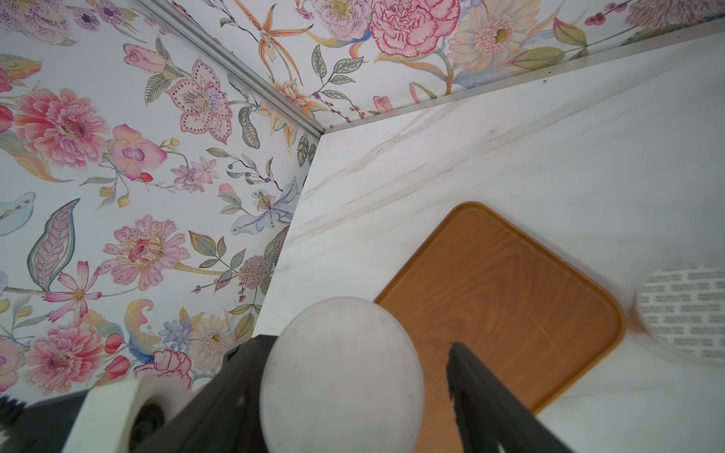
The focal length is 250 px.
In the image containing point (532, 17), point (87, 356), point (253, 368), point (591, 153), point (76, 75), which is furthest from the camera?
point (87, 356)

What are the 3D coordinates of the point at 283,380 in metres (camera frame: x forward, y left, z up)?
(0.078, 0.022, -0.047)

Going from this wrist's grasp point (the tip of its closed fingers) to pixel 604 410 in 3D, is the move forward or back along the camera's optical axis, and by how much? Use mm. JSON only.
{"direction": "forward", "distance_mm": 142}

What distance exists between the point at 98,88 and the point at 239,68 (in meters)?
0.292

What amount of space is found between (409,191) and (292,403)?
17.18 inches

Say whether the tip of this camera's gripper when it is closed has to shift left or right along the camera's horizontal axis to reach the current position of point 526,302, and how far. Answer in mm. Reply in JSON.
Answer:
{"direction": "right", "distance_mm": 204}

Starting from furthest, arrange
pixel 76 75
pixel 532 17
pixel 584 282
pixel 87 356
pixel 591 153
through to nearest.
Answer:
pixel 87 356 → pixel 76 75 → pixel 532 17 → pixel 591 153 → pixel 584 282

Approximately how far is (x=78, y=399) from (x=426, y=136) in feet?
1.707

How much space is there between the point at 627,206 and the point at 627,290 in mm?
84

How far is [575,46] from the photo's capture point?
14.22 inches

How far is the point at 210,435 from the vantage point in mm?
66

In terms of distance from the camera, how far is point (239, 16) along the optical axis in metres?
0.525

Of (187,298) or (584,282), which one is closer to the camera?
(584,282)

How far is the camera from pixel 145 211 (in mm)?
571

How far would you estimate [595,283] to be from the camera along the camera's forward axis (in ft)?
0.855

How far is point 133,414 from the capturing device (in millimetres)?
86

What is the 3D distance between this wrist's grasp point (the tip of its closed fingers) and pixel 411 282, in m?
0.332

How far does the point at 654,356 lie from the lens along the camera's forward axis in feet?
0.748

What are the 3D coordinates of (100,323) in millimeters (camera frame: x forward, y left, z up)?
(531, 533, -209)

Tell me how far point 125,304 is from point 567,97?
89.0 centimetres

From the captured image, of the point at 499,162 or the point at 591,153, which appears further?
the point at 499,162

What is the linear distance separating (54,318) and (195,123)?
0.460 m

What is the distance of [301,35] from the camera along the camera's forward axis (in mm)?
516

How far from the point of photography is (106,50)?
0.512m

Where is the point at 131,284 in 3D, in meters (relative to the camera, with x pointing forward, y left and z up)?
(0.562, 0.495, -0.141)

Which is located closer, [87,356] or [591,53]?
[591,53]

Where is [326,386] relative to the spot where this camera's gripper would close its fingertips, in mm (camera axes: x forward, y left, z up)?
(-19, 9, 3)
